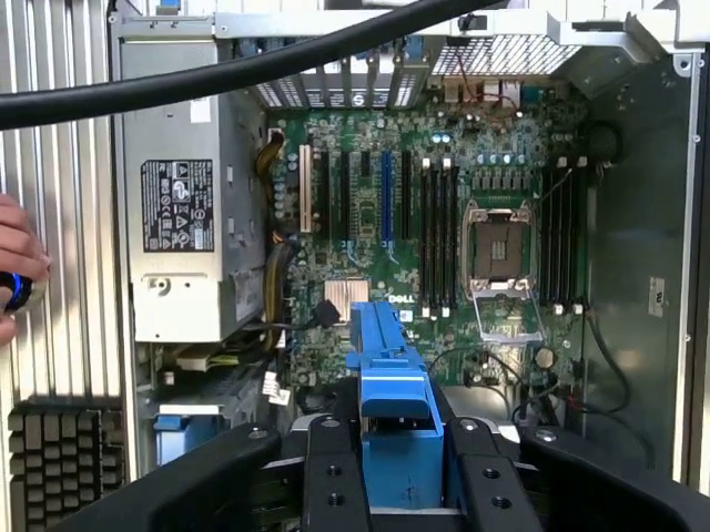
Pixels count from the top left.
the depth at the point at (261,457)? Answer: Depth: 9.7 centimetres.
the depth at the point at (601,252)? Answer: Depth: 42.8 centimetres.
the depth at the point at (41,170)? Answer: Depth: 47.5 centimetres.
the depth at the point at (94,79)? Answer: Depth: 45.7 centimetres.
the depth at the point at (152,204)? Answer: Depth: 30.4 centimetres.
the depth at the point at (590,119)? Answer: Depth: 44.2 centimetres.
